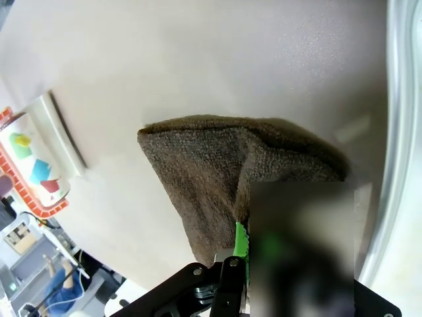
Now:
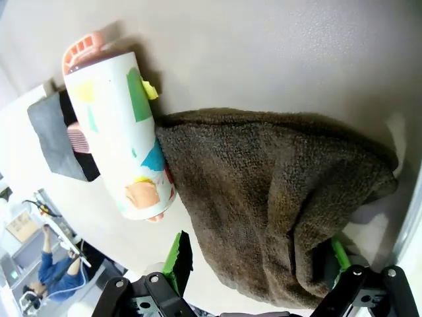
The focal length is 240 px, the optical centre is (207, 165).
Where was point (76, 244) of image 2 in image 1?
[74, 256]
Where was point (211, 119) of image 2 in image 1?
[195, 124]
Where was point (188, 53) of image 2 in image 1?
[174, 66]
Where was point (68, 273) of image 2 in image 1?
[64, 286]
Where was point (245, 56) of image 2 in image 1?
[224, 68]
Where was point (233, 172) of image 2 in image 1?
[215, 172]
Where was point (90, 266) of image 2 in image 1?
[88, 277]
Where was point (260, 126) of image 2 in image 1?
[237, 130]
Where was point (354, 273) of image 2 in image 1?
on the gripper
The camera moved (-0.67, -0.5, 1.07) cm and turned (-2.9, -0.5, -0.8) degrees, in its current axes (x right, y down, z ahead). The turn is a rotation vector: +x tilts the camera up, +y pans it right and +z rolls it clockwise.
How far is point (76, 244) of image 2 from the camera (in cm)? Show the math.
Same point in image 1: (74, 256)
Lens distortion: too large to triangulate
Depth by eye ~ 185.0 cm
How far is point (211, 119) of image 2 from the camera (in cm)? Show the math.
Same point in image 1: (195, 124)
Lens distortion: small
Without the rotation = (195, 124) rotated by (2.9, 0.5, 0.8) degrees = (198, 111)
Shift in x = 198 - 211 = -13 px
Pixels from centre = 198 - 207 = -9 px
Depth = (focal length * move right - pixels from centre * move ahead) / shift = (240 * (-0.67) - (-9) * 1.07) / (-13) = (-160.8 - (-9.63)) / (-13) = -151.17 / (-13) = 11.6 cm
